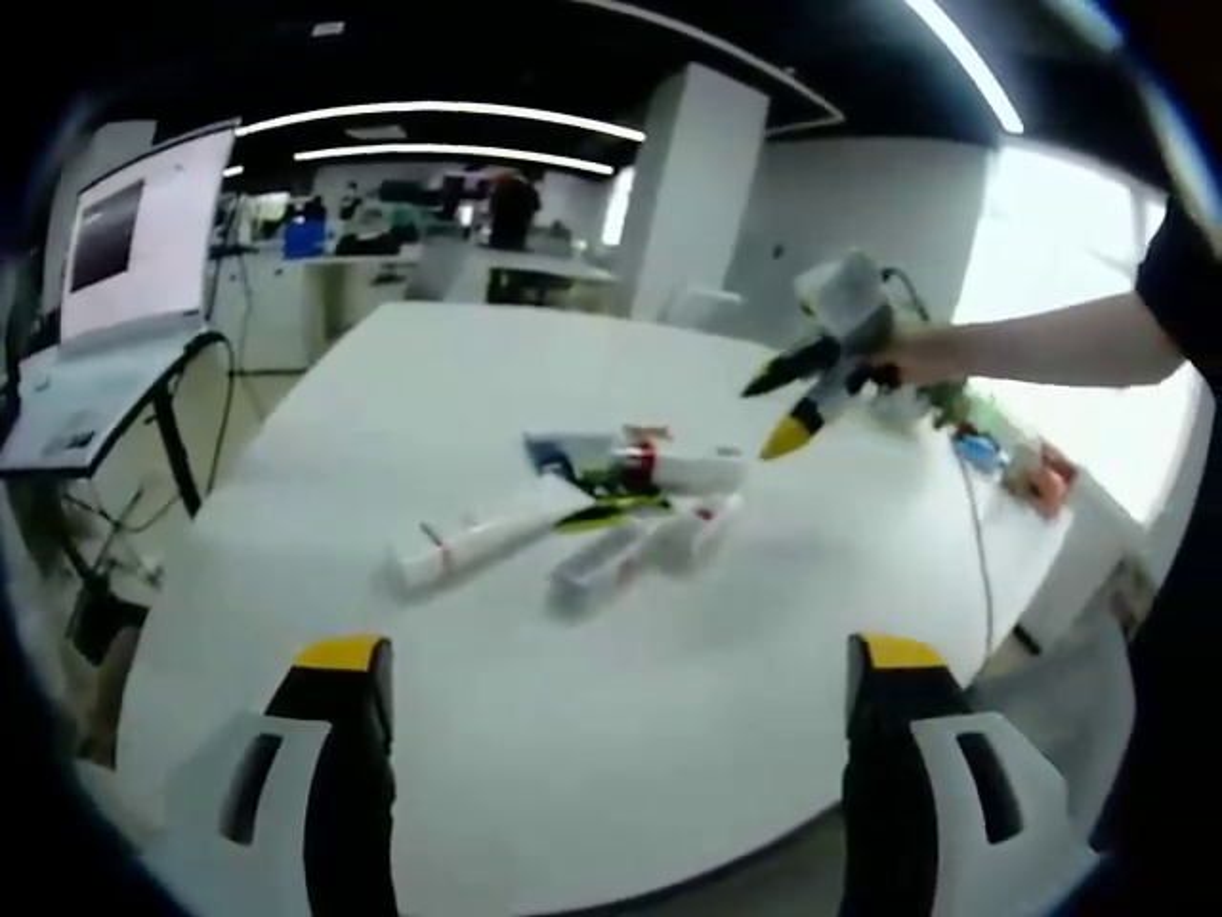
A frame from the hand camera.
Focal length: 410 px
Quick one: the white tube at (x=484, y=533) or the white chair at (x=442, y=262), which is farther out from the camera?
The white chair is more distant.
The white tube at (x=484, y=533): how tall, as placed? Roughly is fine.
Its top is 3 cm up.
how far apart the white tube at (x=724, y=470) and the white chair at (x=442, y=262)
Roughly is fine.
Best guess: 198 cm.
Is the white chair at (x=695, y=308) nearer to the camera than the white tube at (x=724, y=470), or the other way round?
It looks like the white tube is nearer.
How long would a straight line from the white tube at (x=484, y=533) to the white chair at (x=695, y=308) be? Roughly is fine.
~122 cm
